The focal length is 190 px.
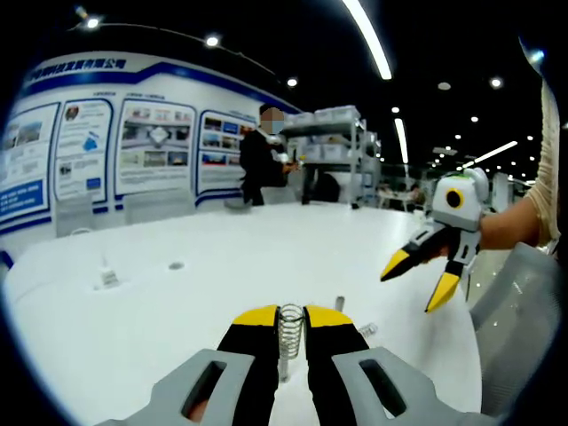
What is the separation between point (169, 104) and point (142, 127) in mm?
414

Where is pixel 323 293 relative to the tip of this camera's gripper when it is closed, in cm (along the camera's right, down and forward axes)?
(6.3, 8.0, 20.5)

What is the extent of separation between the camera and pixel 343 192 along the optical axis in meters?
2.367

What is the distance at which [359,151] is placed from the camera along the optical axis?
2591 mm

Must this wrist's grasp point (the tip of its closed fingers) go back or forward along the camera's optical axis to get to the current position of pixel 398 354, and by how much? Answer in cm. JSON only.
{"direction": "forward", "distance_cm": 4.3}

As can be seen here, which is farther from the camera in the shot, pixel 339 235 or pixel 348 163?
pixel 348 163

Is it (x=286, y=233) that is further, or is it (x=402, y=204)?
(x=402, y=204)

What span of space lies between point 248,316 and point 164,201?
1.026m

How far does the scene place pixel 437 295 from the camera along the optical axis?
12.8cm

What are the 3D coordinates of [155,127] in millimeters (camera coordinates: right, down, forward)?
(-1388, -952, 1471)

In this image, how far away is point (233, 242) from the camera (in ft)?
1.877

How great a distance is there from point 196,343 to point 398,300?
1.088ft

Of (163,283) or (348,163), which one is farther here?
(348,163)

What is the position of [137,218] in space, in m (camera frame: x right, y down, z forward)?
(-0.758, 0.008, 0.734)

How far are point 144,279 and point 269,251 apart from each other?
0.334 meters

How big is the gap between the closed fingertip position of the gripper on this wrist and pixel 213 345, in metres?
0.154

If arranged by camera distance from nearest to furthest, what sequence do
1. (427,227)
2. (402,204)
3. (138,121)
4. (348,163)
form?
1. (427,227)
2. (138,121)
3. (348,163)
4. (402,204)

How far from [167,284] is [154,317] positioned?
0.103 m

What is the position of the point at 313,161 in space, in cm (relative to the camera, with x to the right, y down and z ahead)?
(38.2, -78.5, 258.1)

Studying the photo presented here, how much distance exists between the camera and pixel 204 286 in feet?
1.033

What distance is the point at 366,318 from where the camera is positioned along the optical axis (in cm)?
24.2

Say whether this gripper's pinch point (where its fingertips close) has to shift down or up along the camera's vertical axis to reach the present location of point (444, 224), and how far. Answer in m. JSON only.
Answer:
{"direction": "up", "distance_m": 0.048}

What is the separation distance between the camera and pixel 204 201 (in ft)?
7.094

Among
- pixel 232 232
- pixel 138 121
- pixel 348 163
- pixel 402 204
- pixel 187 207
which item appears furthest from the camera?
pixel 402 204

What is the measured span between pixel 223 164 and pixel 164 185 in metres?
0.826

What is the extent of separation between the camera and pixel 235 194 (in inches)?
99.66

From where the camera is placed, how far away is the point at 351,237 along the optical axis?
670 millimetres
